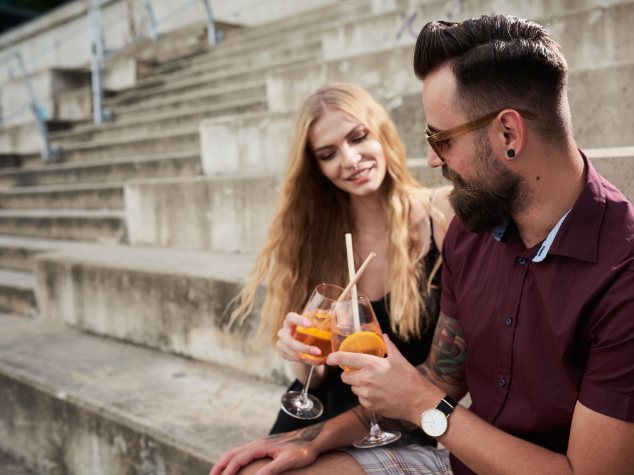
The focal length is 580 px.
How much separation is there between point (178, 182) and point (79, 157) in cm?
328

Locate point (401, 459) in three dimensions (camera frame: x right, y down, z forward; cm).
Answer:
(24, 62, 162)

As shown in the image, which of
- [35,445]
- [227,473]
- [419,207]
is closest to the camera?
[227,473]

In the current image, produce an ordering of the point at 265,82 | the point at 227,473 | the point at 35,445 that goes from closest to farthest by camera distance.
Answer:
the point at 227,473 → the point at 35,445 → the point at 265,82

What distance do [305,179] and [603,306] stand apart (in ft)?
4.35

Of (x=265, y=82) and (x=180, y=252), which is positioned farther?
(x=265, y=82)

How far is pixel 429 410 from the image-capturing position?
4.48 ft

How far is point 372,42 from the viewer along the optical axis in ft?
15.0

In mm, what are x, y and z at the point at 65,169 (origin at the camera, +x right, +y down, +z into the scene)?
(-2764, -746, 6359)

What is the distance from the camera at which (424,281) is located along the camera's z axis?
204 centimetres

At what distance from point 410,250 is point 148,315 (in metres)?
1.85

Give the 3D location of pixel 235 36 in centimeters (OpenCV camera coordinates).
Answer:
(-118, -292, 838)

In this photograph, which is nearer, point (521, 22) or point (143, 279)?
point (521, 22)

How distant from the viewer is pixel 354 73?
12.8 feet

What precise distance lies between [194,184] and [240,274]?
120 centimetres

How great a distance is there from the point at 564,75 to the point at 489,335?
633 millimetres

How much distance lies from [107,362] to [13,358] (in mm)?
598

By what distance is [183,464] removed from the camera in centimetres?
224

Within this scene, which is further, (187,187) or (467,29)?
(187,187)

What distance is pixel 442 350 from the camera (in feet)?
5.43

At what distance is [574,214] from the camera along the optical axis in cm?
124

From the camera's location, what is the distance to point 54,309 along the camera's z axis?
13.2 feet

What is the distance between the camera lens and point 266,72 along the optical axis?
6.01m
